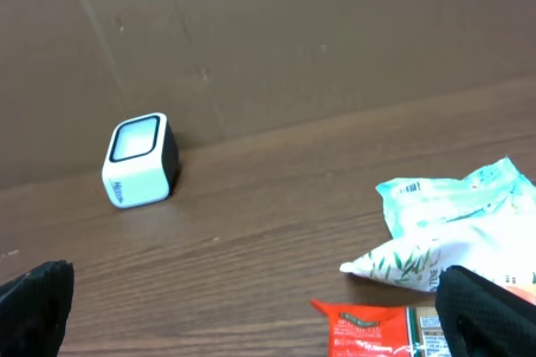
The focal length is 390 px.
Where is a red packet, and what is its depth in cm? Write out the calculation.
Pixel: (368, 328)
Opposite edges: (329, 328), (408, 328)
Span in the image = 408 − 329 = 79 px
True span ≈ 4.7 cm
Distance from the camera = focal length × true span / span in the image = 390 × 4.7 / 79 = 23.2 cm
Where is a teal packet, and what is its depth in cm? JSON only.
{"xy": [426, 202], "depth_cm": 33.9}
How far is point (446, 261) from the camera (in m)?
0.275
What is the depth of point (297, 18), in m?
0.570
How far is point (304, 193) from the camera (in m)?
0.456
